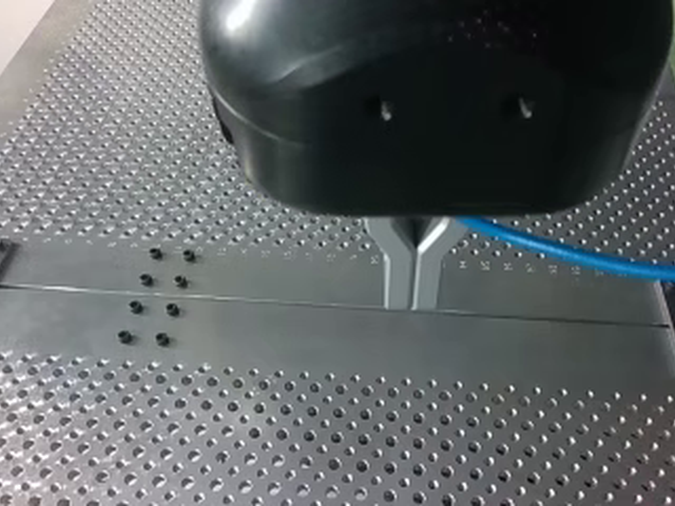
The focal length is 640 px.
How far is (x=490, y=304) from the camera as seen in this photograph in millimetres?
542

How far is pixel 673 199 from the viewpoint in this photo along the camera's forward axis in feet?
2.041

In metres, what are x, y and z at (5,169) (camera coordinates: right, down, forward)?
(-0.334, -0.083, 0.664)

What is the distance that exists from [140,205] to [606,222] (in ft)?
1.464

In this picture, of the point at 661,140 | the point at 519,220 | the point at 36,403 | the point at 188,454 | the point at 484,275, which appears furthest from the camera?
the point at 661,140

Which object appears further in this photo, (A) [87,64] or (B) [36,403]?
(A) [87,64]

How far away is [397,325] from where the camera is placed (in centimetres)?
53.0

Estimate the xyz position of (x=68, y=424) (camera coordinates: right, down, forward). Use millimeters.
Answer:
(-197, 127, 477)

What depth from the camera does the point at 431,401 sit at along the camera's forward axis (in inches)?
19.03

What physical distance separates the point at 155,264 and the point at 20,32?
54.0cm

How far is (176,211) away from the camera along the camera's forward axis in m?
0.621

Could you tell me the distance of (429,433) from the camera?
46.7 cm

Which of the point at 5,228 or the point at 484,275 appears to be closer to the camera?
the point at 484,275

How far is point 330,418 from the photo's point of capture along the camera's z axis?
0.476 m

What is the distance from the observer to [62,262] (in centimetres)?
58.1

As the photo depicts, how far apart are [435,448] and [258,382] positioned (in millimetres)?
144

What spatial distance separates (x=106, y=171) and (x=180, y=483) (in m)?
0.347

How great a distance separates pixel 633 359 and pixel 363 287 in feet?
0.745

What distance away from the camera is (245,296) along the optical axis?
21.74 inches

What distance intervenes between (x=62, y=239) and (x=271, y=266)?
19.5 cm

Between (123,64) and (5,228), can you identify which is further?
(123,64)

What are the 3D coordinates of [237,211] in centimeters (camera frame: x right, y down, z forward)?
(-9.6, -3.9, 62.0)

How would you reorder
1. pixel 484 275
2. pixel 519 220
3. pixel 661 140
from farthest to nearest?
pixel 661 140 → pixel 519 220 → pixel 484 275
